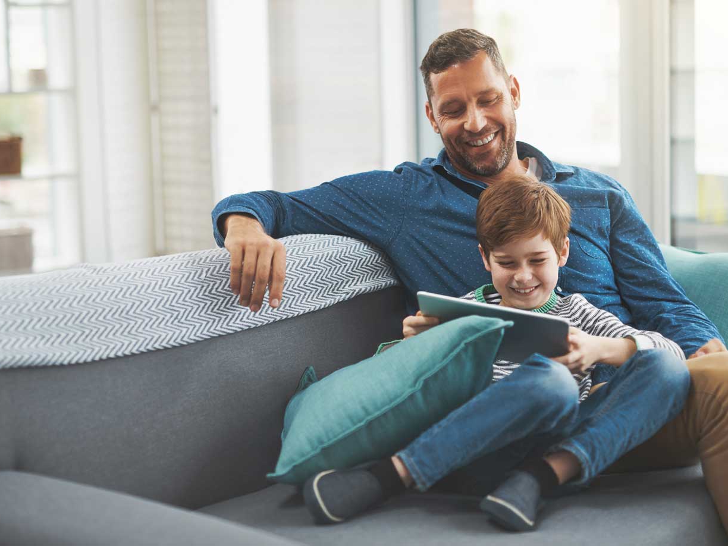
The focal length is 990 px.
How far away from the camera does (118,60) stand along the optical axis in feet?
16.2

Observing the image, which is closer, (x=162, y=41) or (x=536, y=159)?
(x=536, y=159)

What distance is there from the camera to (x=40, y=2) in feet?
15.6

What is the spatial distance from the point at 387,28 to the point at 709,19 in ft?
5.86

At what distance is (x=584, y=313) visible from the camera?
1.84 meters

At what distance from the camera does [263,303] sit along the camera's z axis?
1.80 meters

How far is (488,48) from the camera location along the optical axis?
2160mm

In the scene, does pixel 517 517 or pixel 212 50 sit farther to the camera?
pixel 212 50

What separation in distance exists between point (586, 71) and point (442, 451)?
2730 millimetres

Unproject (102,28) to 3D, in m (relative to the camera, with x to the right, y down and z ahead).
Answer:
(-1.29, -1.20, 4.87)

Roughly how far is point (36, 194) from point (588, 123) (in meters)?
2.71

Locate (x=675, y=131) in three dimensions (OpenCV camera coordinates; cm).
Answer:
(109, -50, 348)

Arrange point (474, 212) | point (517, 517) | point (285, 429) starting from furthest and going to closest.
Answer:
1. point (474, 212)
2. point (285, 429)
3. point (517, 517)

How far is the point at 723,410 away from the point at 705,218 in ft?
6.53

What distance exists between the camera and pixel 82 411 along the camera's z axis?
153 centimetres

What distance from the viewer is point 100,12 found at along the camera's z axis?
486 cm

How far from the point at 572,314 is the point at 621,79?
1.95 m

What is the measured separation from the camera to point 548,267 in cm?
179

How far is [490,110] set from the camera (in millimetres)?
2144

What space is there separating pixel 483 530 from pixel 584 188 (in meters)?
0.94

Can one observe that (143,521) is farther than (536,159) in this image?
No

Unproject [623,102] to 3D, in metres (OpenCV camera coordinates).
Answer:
(0.93, -0.61, 3.55)

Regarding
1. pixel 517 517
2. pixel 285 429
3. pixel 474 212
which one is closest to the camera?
pixel 517 517
